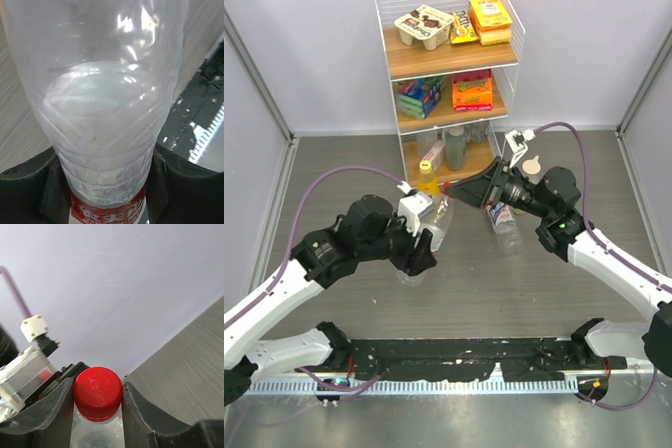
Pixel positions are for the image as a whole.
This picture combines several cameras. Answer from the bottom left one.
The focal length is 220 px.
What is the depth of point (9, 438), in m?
0.046
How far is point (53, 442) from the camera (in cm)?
8.4
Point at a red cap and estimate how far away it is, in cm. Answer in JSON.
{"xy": [99, 390], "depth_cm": 13.4}
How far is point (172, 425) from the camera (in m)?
0.073
